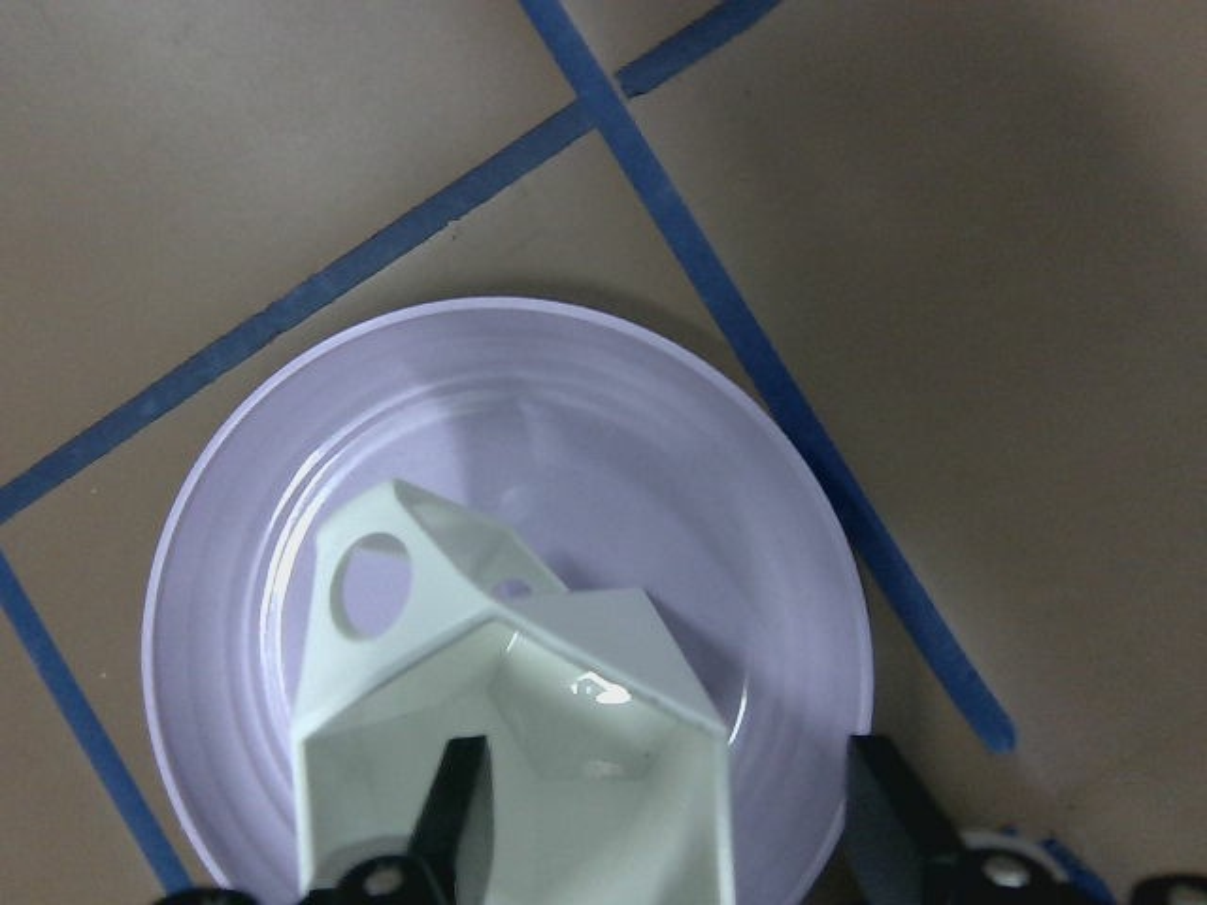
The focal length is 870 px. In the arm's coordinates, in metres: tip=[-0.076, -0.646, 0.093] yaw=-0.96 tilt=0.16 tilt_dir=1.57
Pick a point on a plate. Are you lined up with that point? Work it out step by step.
Plate: at (551, 415)
Where the gripper would land: (692, 655)
Offset right in the picture ≈ -0.039 m
Offset up in the picture ≈ 0.068 m
Picture right, in the arm's axes = (cos(yaw), sin(yaw)) = (cos(-0.96), sin(-0.96)) = (0.574, -0.819)
Picture up, in the arm's axes = (-sin(yaw), cos(yaw)) = (0.819, 0.574)
Move = offset right * picture right + offset up * picture up = -0.039 * (0.574, -0.819) + 0.068 * (0.819, 0.574) = (0.033, 0.071) m
Target = tip + move = (-0.076, -0.646) + (0.033, 0.071) = (-0.043, -0.575) m
Length of the move = sqrt(0.033^2 + 0.071^2) = 0.078 m
Lined up (within 0.02 m)? 0.078 >= 0.02, so no
